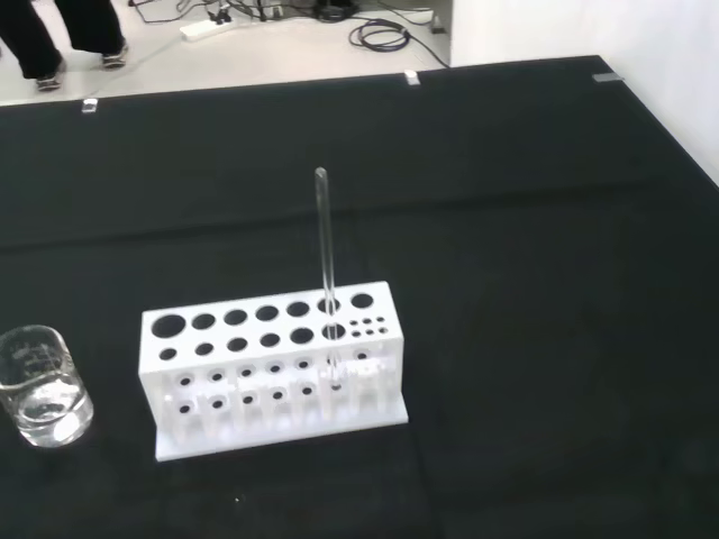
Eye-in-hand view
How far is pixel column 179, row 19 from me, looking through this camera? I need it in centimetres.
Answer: 287.8 centimetres.
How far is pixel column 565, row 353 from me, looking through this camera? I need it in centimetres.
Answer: 70.7 centimetres.
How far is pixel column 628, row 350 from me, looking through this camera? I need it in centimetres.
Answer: 71.0 centimetres.
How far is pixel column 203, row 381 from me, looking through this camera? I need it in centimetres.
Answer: 60.0 centimetres.
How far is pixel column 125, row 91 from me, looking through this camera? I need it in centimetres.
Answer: 246.7 centimetres.
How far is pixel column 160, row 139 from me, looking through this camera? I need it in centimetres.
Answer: 98.4 centimetres.
